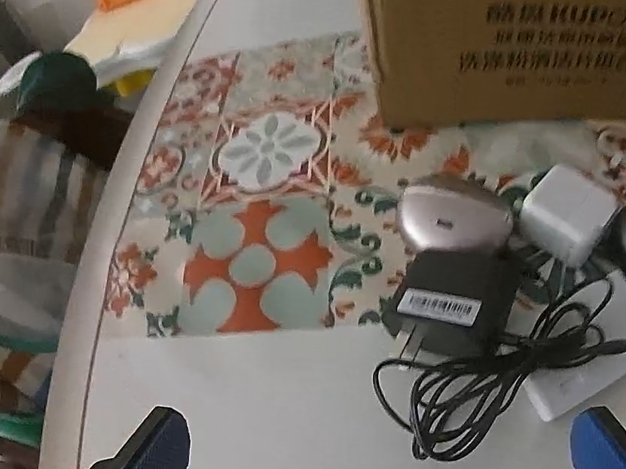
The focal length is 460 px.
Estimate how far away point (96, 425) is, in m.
0.223
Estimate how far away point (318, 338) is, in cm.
23.8
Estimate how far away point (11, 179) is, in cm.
30.3
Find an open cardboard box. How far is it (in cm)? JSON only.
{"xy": [535, 8], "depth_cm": 22.3}
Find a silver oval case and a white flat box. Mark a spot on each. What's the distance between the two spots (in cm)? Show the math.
Silver oval case: pixel (452, 212), depth ~ 23.5 cm
White flat box: pixel (600, 367), depth ~ 19.8 cm
Gap across the image ~ 10.1 cm
Depth gap = 23.5 - 19.8 = 3.7 cm
Straight-line distance = sqrt(gap across the image**2 + depth gap**2) = sqrt(10.1**2 + 3.7**2) = 10.8 cm
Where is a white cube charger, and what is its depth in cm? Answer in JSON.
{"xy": [566, 212], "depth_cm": 22.6}
